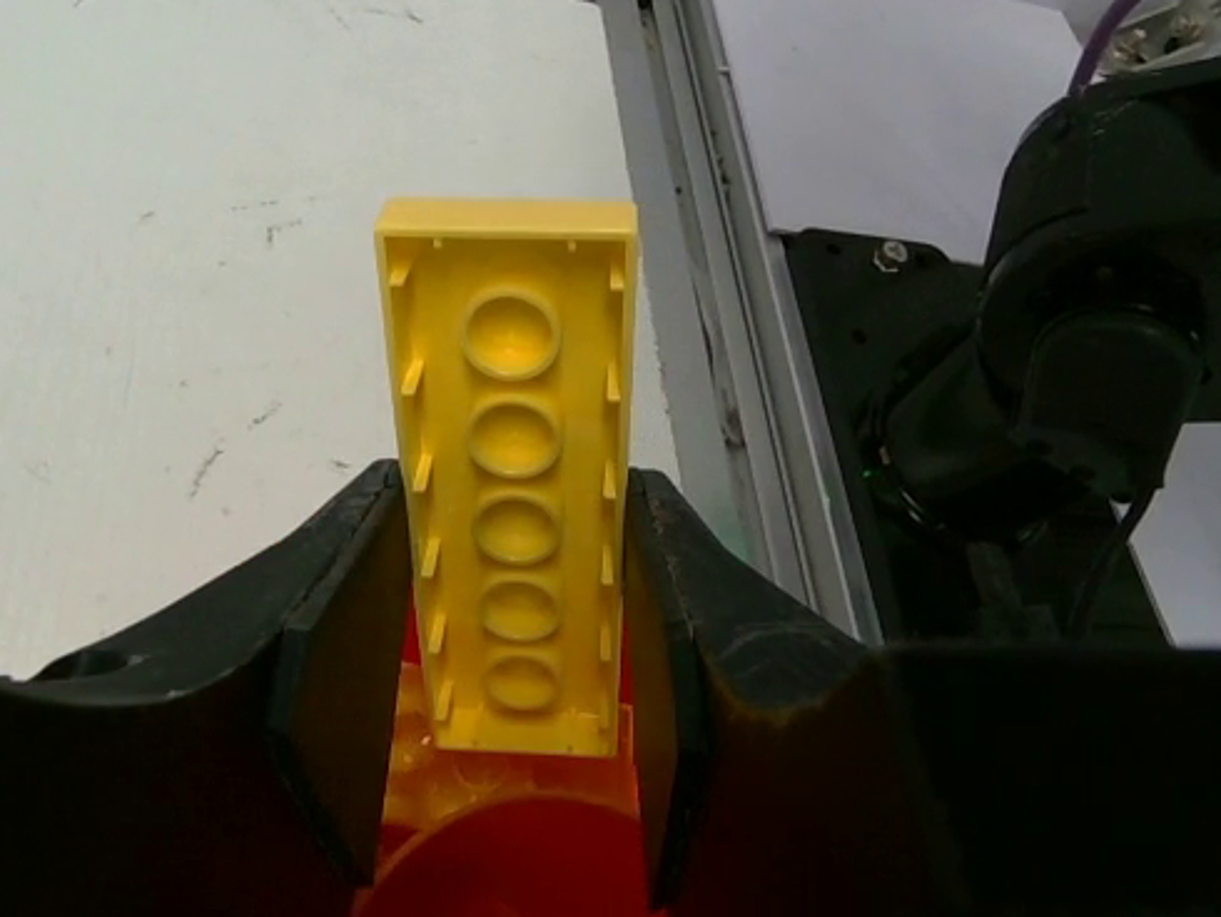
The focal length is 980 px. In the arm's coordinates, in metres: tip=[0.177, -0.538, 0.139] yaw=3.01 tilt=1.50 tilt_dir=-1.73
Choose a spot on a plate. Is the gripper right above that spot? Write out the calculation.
Plate: pixel (504, 492)
Spot straight below the gripper: (519, 485)
Offset right in the picture ≈ -0.003 m
Offset up in the picture ≈ -0.005 m
Picture right, in the arm's axes = (cos(yaw), sin(yaw)) = (cos(3.01), sin(3.01)) = (-0.991, 0.131)
Picture up, in the arm's axes = (-sin(yaw), cos(yaw)) = (-0.131, -0.991)
Move = offset right · picture right + offset up · picture up = -0.003 · (-0.991, 0.131) + (-0.005) · (-0.131, -0.991) = (0.004, 0.005) m
Goal = tip + move = (0.177, -0.538) + (0.004, 0.005) = (0.181, -0.533) m
Length of the move = √(0.004² + 0.005²) = 0.006 m
Lined up (within 0.02 m)? 0.006 < 0.02, so yes
